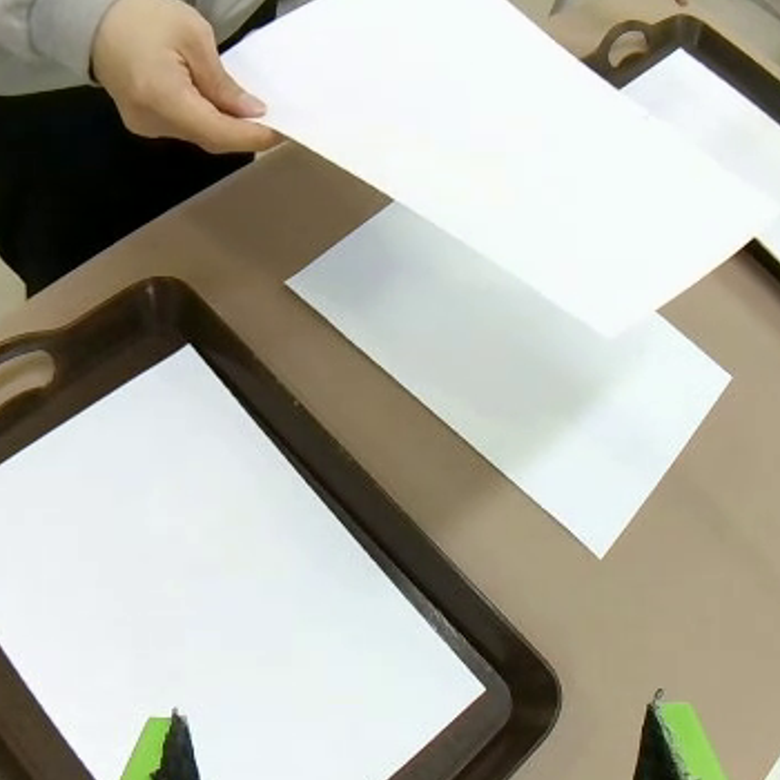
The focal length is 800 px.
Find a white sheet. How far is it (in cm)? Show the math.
Pixel: (580, 415)
Endpoints: (379, 217), (668, 470)
Span in the image = sqrt((668 - 379)**2 + (470 - 217)**2) = 384 px
Physical span ~ 29.2 cm
Distance from the camera = focal length * physical span / span in the image = 800 * 29.2 / 384 = 60.8 cm
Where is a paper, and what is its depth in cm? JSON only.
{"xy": [148, 560], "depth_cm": 46.4}
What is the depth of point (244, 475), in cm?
49.7
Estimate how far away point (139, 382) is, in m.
0.507
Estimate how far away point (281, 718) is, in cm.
44.6
